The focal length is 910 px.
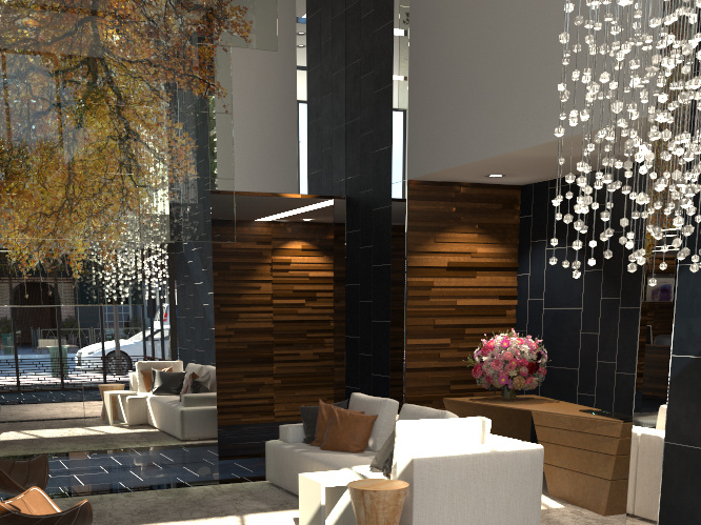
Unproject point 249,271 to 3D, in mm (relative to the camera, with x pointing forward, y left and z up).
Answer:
(12986, 1396, -135)

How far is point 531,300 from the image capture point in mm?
9461

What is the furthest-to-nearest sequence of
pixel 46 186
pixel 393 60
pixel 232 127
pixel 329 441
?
pixel 393 60 → pixel 232 127 → pixel 46 186 → pixel 329 441

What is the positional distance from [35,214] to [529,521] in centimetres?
493

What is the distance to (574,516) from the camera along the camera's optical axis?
6.93 m

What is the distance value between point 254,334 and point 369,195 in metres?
3.82

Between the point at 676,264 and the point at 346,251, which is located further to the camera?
the point at 346,251

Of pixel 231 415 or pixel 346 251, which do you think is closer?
pixel 346 251

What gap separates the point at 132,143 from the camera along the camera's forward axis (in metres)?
8.51

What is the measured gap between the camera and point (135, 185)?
850cm

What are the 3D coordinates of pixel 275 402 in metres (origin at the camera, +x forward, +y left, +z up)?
(13.04, 1.08, -1.96)

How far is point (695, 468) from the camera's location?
5.68 meters

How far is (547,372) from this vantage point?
913 centimetres

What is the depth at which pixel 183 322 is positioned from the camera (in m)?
9.55

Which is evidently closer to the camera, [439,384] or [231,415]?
[439,384]

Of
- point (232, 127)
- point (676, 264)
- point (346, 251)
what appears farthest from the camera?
point (346, 251)

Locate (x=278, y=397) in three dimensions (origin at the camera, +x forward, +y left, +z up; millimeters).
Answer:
(13074, 1033, -1891)

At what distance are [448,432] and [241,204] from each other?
222 inches

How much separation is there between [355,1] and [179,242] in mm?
3038

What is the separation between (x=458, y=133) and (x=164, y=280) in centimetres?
326

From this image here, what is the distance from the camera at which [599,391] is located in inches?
332

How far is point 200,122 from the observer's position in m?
8.80

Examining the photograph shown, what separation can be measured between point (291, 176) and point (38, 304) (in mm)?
3212
